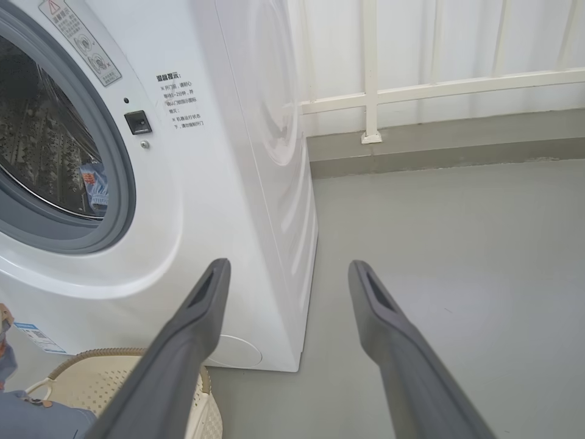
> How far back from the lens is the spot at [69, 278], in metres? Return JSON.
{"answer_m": 0.457}
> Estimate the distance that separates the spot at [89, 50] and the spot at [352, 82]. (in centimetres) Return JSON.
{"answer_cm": 85.2}
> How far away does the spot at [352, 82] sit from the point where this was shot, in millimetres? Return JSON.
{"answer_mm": 961}
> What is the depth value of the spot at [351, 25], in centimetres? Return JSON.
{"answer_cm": 87.2}
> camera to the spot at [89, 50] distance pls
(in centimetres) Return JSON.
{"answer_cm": 25.0}
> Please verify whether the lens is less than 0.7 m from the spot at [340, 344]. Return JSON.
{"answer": true}
